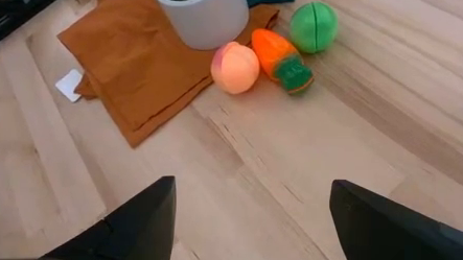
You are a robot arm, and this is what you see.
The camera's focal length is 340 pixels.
If a pointer moved straight across the picture from right to left, would it pass the green ball located at column 315, row 22 before the peach-coloured ball located at column 235, row 65?
=> yes
As the camera sees it, are both 'the gripper isn't right of the green ball located at column 315, row 22' and 'the green ball located at column 315, row 22 isn't left of the gripper' true?
=> yes
